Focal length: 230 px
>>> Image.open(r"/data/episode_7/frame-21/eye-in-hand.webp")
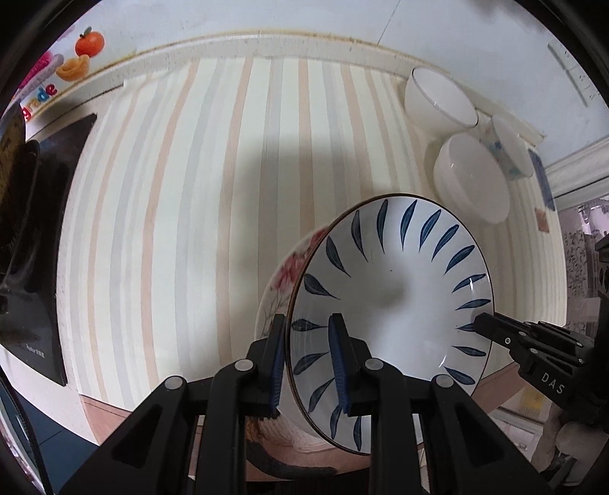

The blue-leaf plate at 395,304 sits 16.9 cm from the camera.
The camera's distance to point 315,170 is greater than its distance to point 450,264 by 9.4 cm.
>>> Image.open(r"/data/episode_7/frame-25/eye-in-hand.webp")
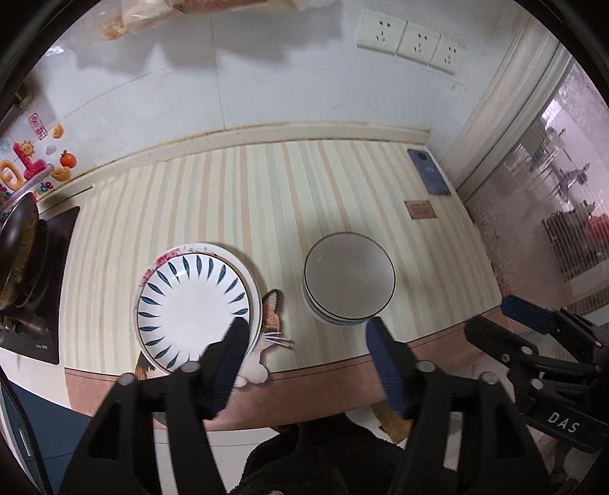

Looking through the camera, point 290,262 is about 38.9 cm away.
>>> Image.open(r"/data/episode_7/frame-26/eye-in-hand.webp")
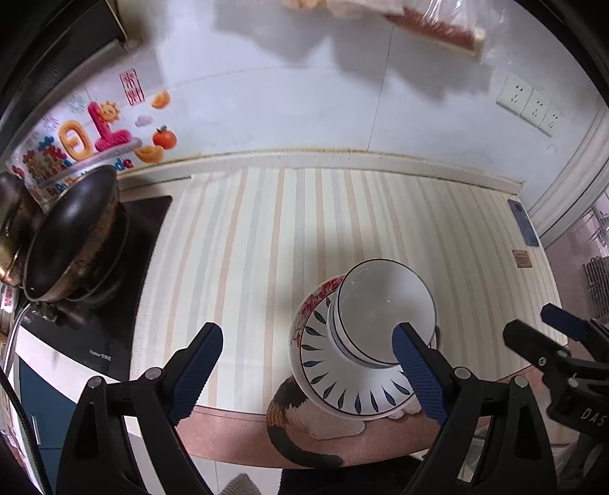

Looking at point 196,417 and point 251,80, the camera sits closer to point 196,417.
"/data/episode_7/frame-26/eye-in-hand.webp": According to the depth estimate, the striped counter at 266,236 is 42.1 cm from the camera.
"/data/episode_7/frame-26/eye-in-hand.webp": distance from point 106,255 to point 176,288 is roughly 15.8 cm
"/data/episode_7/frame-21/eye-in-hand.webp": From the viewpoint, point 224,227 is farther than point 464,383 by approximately 9.6 cm.
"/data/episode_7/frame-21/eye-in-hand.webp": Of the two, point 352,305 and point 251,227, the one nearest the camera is point 352,305.
